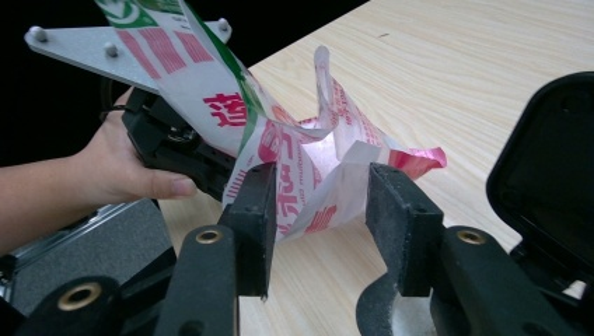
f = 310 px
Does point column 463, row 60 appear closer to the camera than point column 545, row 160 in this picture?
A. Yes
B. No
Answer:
B. No
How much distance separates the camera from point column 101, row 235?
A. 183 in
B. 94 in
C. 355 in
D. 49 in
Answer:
D. 49 in
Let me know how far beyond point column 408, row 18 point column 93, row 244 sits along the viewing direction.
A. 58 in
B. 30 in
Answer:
B. 30 in
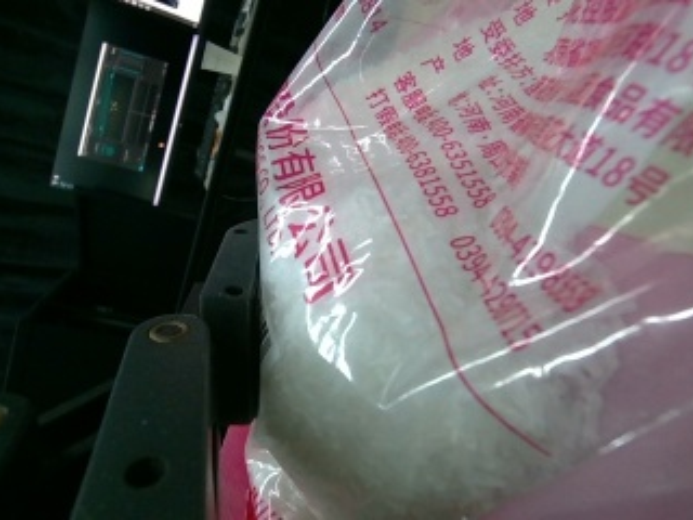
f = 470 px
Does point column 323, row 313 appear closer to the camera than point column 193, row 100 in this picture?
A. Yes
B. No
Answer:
A. Yes
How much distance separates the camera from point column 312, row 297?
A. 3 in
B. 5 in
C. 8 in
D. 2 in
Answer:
A. 3 in
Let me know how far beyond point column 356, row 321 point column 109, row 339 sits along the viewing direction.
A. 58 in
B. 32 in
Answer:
A. 58 in
